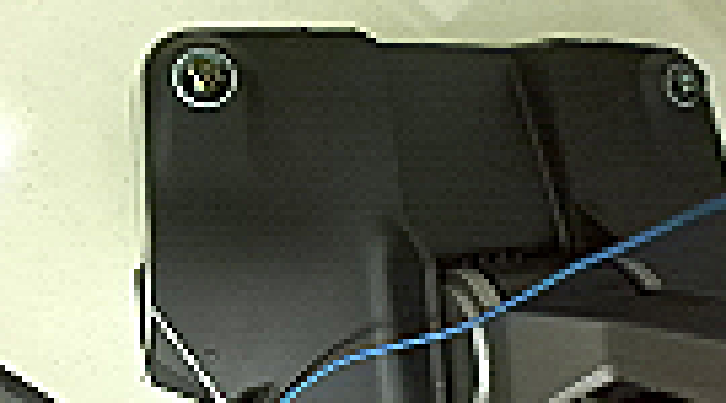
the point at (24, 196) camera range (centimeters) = 62.1
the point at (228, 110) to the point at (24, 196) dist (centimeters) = 38.2
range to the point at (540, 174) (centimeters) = 54.0
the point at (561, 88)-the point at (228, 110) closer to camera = point at (228, 110)
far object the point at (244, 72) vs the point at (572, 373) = point at (244, 72)
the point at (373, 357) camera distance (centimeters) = 41.4
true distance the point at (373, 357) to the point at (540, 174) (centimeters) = 27.6
